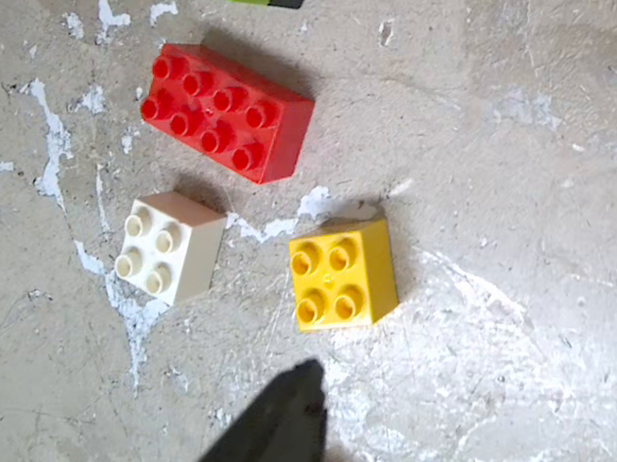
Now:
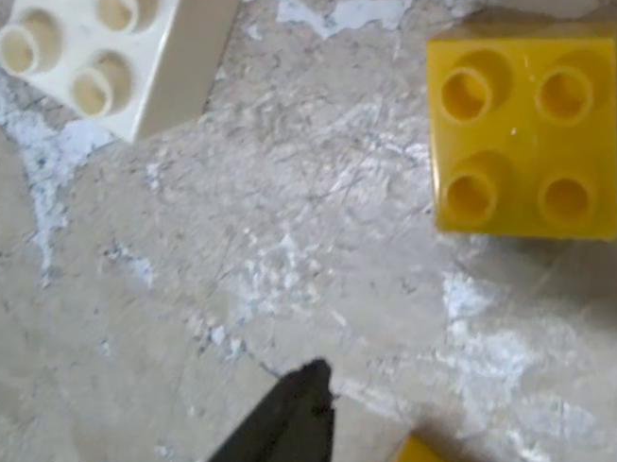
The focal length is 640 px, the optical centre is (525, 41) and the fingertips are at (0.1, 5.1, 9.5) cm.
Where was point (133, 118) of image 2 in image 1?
[171, 294]
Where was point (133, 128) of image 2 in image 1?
[172, 300]
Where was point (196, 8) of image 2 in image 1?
[198, 238]
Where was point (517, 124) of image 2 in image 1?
[324, 275]
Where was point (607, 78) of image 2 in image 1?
[356, 249]
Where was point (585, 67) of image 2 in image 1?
[345, 246]
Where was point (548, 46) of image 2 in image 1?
[333, 237]
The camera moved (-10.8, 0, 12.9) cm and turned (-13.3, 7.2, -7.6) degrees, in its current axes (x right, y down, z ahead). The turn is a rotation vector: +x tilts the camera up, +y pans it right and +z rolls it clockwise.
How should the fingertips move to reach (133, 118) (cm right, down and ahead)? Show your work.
Same point in image 1: (171, 294)
Lens distortion: small
Corrected for the turn = (171, 294) rotated by (13.3, -7.2, 7.6) degrees = (59, 93)
Parallax in x = 59 - 133 = -74 px
Pixels from centre = 59 - 525 = -466 px
Depth = (focal length × move right - pixels from centre × move ahead) / parallax = (640 × (-10.8) - (-466) × 12.9) / (-74) = (-6912 - (-6011.4)) / (-74) = -900.6 / (-74) = 12.2 cm
Right of the camera = (x - centre x) × depth / focal length = (133 - 525) × 12.2 / 640 = -7.5 cm
Down from the camera = (y - centre y) × depth / focal length = (118 - 41) × 12.2 / 640 = 1.5 cm
From the fingertips = (right, down, depth) - fingertips = (-7.5, 1.5, 12.2) - (0.1, 5.1, 9.5) = (-7.6, -3.6, 2.7) cm
Between the fingers? no
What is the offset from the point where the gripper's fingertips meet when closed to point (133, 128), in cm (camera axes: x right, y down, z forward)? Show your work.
Same point in image 1: (172, 300)
Lens distortion: small
Corrected for the turn = (172, 300) rotated by (13.3, -7.2, 7.6) degrees = (61, 99)
Parallax in x = 61 - 133 = -72 px
Pixels from centre = 61 - 525 = -464 px
Depth = (focal length × move right - pixels from centre × move ahead) / parallax = (640 × (-10.8) - (-464) × 12.9) / (-72) = (-6912 - (-5985.6)) / (-72) = -926.4 / (-72) = 12.9 cm
Right of the camera ≈ -8.0 cm
Down from the camera ≈ 1.6 cm
From the fingertips = (right, down, depth) - fingertips = (-8.0, 1.6, 12.9) - (0.1, 5.1, 9.5) = (-8.1, -3.5, 3.4) cm
Between the fingers? no
